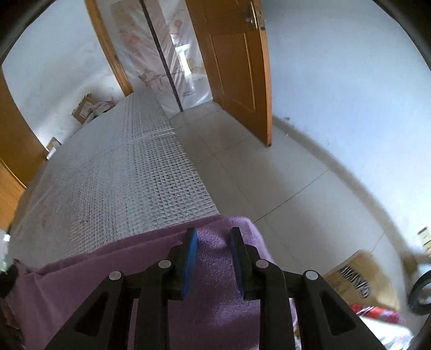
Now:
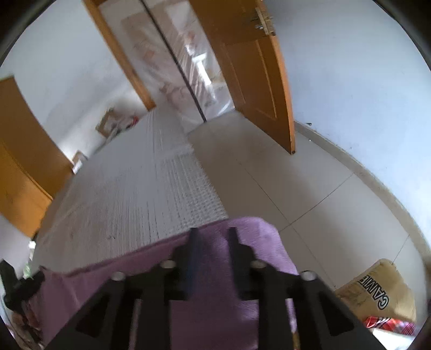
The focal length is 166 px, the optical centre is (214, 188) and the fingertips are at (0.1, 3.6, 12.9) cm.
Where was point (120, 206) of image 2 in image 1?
[94, 189]
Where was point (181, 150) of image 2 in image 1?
[162, 133]
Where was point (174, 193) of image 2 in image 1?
[154, 175]
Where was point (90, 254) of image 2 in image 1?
[63, 239]
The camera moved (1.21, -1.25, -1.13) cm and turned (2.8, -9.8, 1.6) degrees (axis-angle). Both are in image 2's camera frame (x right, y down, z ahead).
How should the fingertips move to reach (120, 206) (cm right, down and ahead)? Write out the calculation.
Match in image 1: (94, 189)
Lens distortion: too large to triangulate
Estimated depth ≈ 22.5 cm
Right of the camera ≈ -14.3 cm
Down from the camera ≈ 2.8 cm
From the fingertips = (right, down, depth) − fingertips = (-14.3, 2.8, 22.5) − (0.1, 3.6, 12.9) = (-14.4, -0.8, 9.6) cm
Would closing now pinch that exact spot? no
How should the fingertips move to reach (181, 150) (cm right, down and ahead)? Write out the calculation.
Match in image 1: (162, 133)
Lens distortion: too large to triangulate
Estimated depth ≈ 25.6 cm
Right of the camera = (x − centre x) × depth ÷ focal length = (181 − 214) × 25.6 ÷ 166 = -5.1 cm
Down from the camera = (y − centre y) × depth ÷ focal length = (150 − 188) × 25.6 ÷ 166 = -5.9 cm
From the fingertips = (right, down, depth) − fingertips = (-5.1, -5.9, 25.6) − (0.1, 3.6, 12.9) = (-5.2, -9.5, 12.7) cm
Would closing now pinch that exact spot? no
